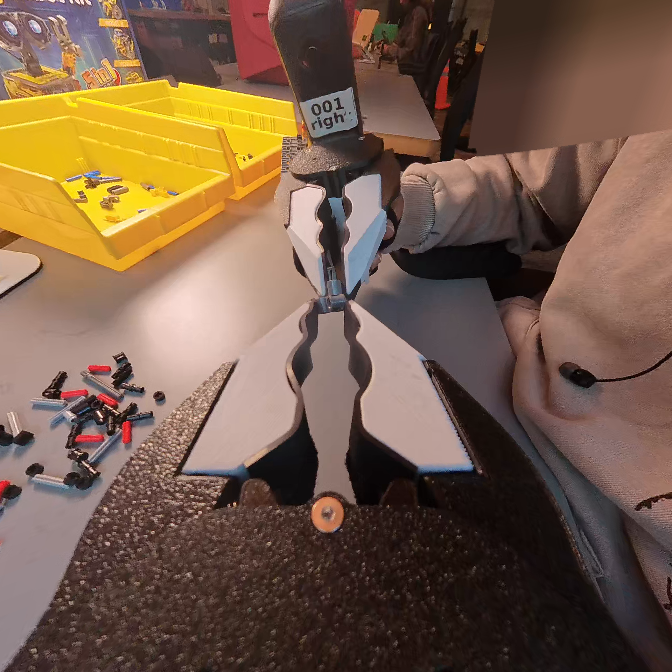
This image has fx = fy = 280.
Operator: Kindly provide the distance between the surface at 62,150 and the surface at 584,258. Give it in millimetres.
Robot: Approx. 696 millimetres
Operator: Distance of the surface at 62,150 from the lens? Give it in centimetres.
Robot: Approx. 43.7 centimetres
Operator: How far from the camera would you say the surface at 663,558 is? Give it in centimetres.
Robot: Approx. 15.1 centimetres
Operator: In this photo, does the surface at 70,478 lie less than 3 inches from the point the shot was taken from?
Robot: No
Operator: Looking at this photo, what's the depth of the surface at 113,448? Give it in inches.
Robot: Approx. 7.6 inches
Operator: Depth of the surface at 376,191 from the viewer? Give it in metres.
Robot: Approx. 0.185 metres
